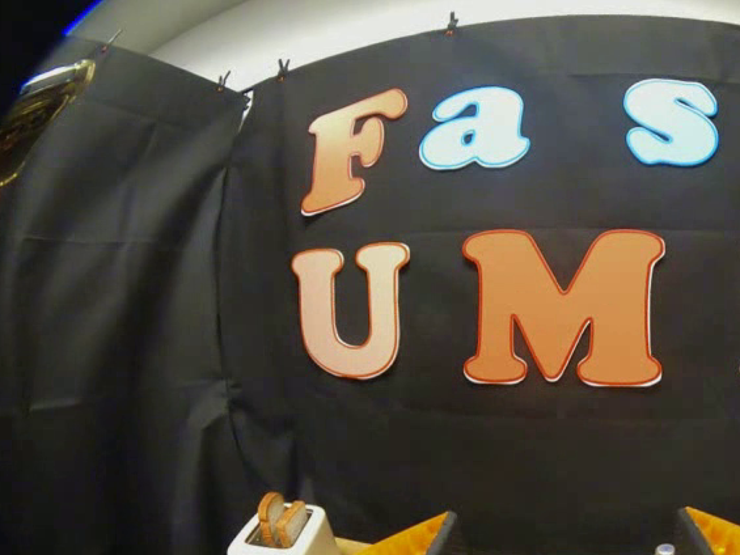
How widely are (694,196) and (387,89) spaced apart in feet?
2.409

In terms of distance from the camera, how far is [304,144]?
1041 mm

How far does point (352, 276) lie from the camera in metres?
0.909

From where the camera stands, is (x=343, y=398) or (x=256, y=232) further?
(x=256, y=232)

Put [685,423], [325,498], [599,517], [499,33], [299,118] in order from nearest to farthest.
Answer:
[685,423], [599,517], [499,33], [325,498], [299,118]

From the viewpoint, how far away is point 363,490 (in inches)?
34.65

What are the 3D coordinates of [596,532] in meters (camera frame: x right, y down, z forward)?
(0.386, 0.566, 0.601)

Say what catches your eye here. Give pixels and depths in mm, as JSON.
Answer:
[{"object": "white toaster", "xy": [282, 545], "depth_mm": 519}]

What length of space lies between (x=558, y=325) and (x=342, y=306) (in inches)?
17.65

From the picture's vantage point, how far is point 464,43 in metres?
0.879

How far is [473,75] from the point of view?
848mm

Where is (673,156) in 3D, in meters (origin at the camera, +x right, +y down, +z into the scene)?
(0.517, -0.285, 0.618)

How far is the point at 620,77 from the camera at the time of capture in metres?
0.690

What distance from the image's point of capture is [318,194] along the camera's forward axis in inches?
38.80

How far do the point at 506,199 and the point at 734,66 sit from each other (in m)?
0.621

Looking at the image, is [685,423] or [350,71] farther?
[350,71]

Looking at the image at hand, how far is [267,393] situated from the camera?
3.321 ft

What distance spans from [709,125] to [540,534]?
3.319 ft
